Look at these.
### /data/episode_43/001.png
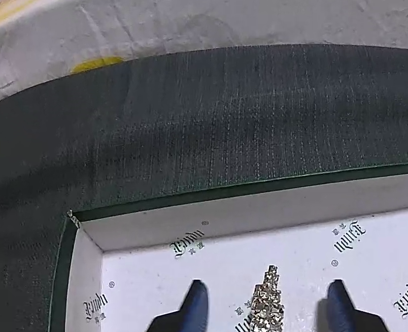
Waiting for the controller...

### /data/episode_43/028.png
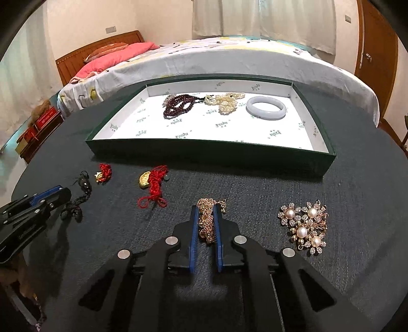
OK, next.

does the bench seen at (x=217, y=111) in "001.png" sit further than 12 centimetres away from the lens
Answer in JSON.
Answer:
{"value": true}
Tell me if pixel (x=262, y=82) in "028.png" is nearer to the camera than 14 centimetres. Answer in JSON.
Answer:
{"value": false}
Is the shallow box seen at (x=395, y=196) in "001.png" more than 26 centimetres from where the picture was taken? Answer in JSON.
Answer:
{"value": false}
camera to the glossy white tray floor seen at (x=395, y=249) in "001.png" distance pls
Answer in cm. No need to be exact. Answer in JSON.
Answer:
{"value_cm": 12}
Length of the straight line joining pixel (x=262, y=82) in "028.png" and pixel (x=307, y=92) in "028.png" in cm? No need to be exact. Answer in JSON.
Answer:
{"value_cm": 17}
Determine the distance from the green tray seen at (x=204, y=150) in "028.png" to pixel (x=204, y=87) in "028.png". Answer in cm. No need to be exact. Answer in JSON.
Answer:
{"value_cm": 21}
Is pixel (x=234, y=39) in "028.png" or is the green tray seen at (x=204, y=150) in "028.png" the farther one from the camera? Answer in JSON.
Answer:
{"value": "pixel (x=234, y=39) in \"028.png\""}
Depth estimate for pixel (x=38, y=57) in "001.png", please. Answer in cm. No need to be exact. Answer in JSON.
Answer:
{"value_cm": 34}
